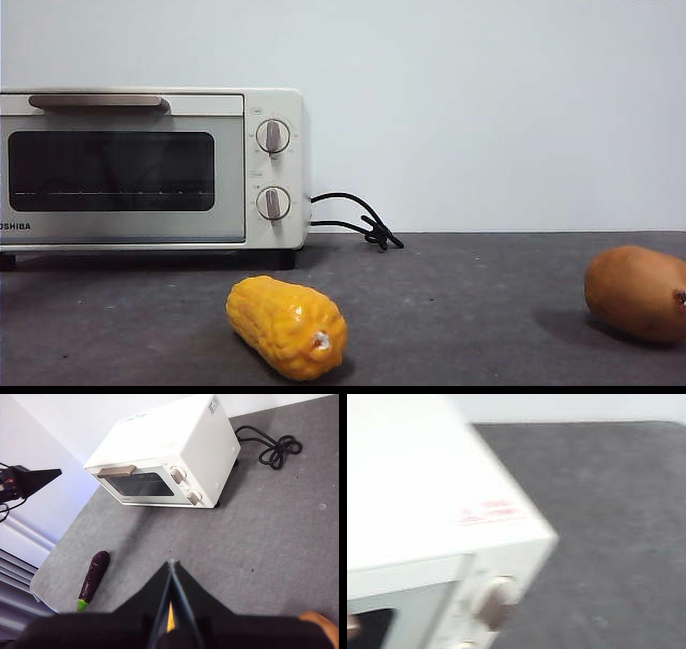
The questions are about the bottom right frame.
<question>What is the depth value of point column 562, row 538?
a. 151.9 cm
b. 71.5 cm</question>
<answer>b. 71.5 cm</answer>
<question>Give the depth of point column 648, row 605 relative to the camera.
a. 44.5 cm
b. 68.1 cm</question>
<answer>b. 68.1 cm</answer>
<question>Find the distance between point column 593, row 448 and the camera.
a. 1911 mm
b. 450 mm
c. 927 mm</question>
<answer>c. 927 mm</answer>
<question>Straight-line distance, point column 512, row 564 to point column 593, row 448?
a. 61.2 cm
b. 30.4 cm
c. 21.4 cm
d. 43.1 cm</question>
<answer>a. 61.2 cm</answer>
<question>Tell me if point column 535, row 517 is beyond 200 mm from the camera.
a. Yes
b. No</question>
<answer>a. Yes</answer>
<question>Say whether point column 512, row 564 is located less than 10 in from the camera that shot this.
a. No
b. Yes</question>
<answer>a. No</answer>
